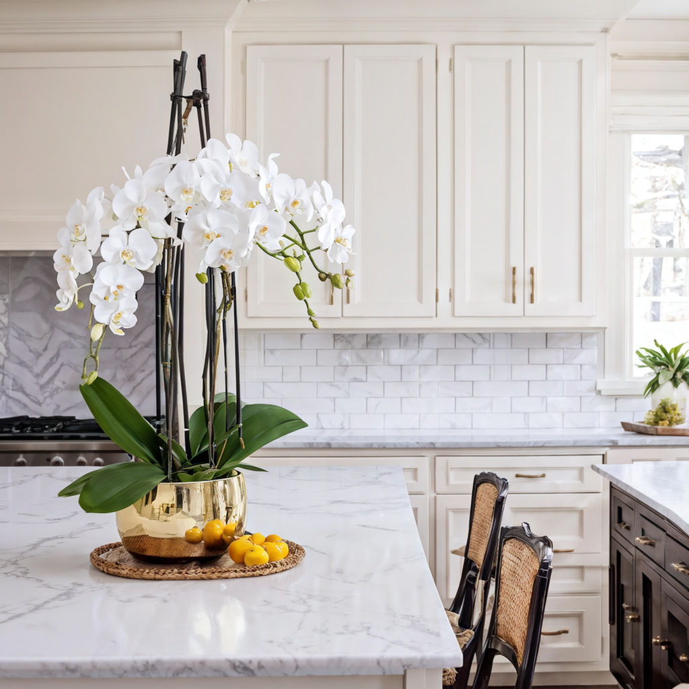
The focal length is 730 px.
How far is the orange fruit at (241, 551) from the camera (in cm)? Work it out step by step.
Edges: (247, 536), (233, 562)
Physical size ≈ 5.2 cm
Apparent size = √((247 − 233)² + (562 − 536)²) = 30 px
Depth = focal length × physical size / apparent size = 730 × 5.2 / 30 = 126.5 cm
